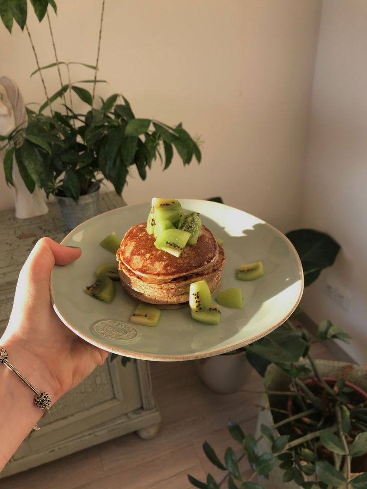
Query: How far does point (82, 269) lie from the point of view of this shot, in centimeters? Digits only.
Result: 52.8
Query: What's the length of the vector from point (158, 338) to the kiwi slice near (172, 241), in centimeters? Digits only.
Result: 8.4
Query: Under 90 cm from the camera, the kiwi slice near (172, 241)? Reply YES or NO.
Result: YES
